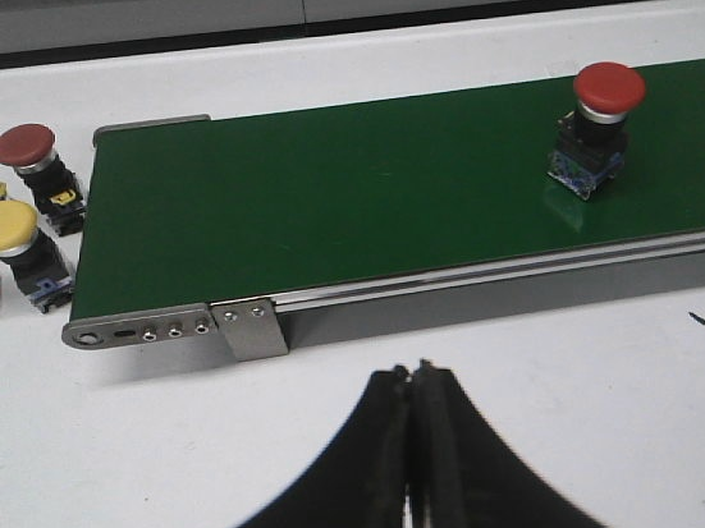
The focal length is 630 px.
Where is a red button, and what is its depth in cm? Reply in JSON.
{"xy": [609, 87], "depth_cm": 35.5}
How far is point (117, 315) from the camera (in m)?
0.353
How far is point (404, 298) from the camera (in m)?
0.445
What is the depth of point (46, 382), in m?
0.407
